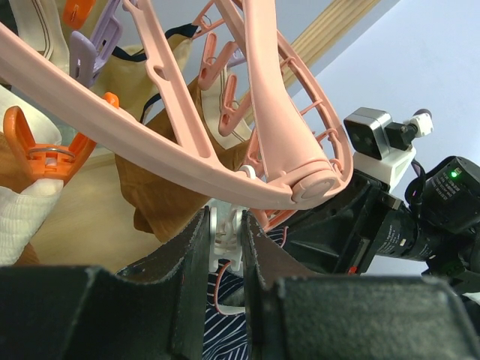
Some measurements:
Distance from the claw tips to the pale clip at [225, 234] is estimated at 1 cm.
